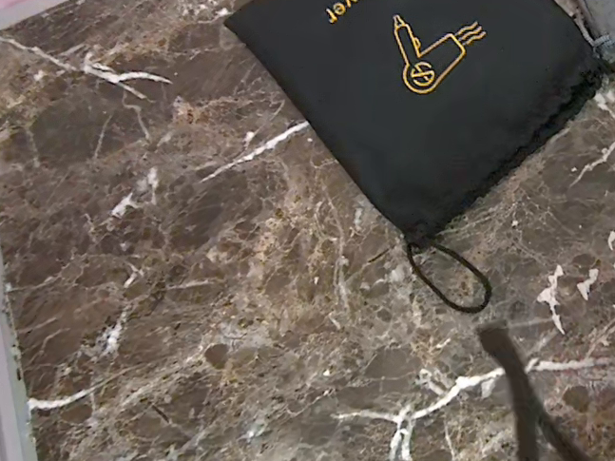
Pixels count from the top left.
the point at (467, 102) z distance from camera (millimetres):
466
the point at (274, 43) z distance from camera (millimetres):
530
the point at (30, 243) z distance from camera (millimetres):
573
the point at (509, 171) z distance from camera (millimetres):
447
the point at (202, 336) z distance from camera (millimetres):
503
